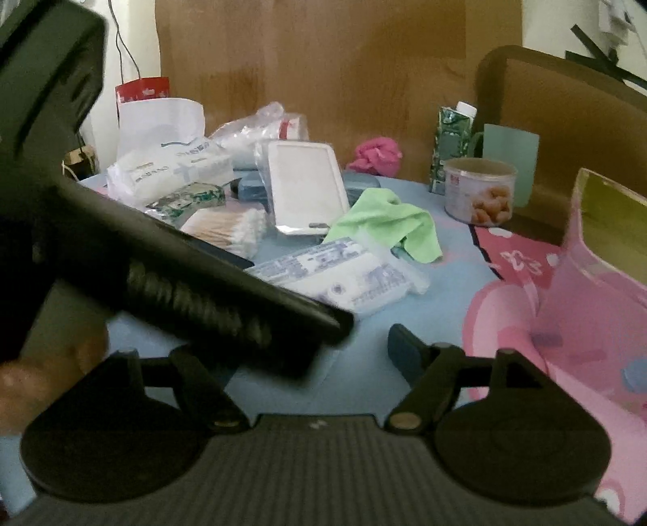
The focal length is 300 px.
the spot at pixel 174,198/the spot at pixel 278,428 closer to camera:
the spot at pixel 278,428
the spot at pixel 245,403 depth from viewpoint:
0.125 metres
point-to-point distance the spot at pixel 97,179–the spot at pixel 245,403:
0.598 metres
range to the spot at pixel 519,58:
0.272 metres
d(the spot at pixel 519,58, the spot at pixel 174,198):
0.483 metres
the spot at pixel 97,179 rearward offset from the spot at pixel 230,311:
0.414 metres
